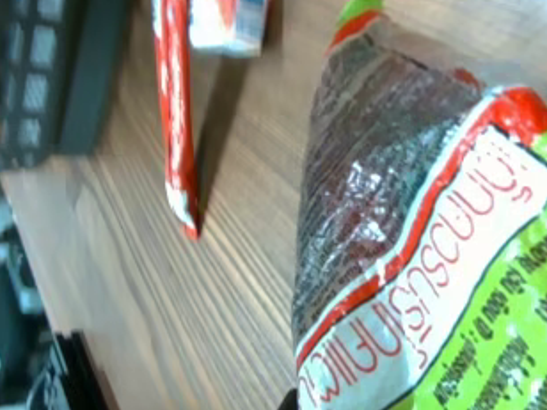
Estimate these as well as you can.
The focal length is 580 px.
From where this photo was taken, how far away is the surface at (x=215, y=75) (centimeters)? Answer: 32.7cm
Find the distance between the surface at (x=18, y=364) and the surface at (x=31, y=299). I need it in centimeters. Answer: 26.1cm
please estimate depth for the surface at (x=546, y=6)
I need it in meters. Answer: 0.159m
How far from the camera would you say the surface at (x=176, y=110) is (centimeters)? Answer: 31.0cm
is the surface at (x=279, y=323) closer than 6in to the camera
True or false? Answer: False
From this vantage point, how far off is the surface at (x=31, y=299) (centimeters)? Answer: 228.8cm
